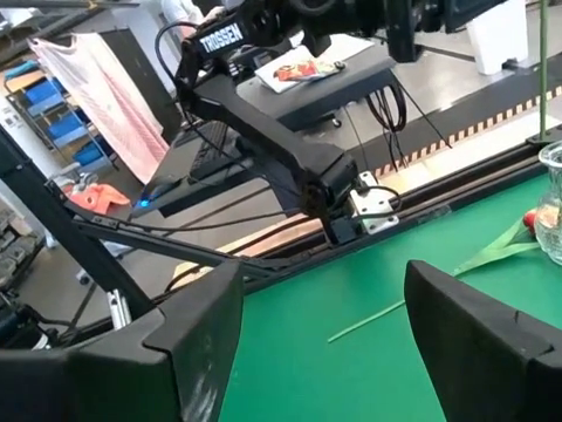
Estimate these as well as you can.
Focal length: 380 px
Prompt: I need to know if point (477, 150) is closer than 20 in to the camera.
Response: no

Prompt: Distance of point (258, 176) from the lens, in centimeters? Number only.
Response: 98.0

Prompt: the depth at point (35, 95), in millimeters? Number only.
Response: 4515

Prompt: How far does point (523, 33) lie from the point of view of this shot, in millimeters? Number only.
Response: 2816

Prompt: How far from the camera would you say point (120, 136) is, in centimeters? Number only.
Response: 373.2

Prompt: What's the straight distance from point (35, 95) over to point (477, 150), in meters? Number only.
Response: 5.188

